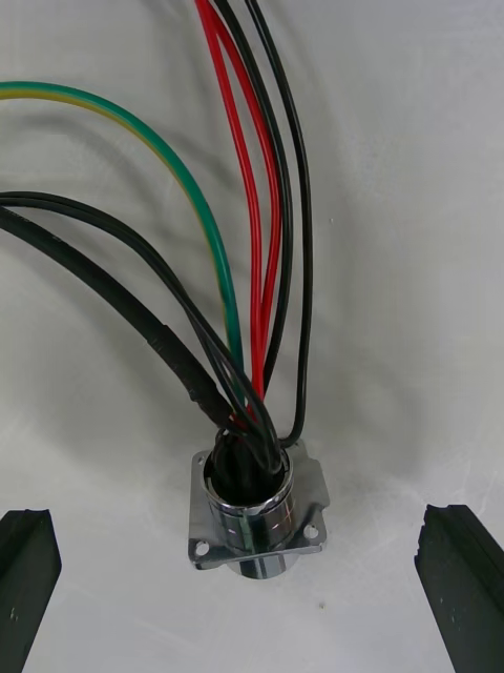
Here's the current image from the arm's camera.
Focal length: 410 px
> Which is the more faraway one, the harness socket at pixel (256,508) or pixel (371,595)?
pixel (371,595)
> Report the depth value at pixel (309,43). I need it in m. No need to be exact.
0.09 m
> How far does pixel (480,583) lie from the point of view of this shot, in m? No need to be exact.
0.08 m
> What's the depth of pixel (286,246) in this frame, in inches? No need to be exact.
4 in
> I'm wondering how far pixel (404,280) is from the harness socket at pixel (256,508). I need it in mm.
67 mm
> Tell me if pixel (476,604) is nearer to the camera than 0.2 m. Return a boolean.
true
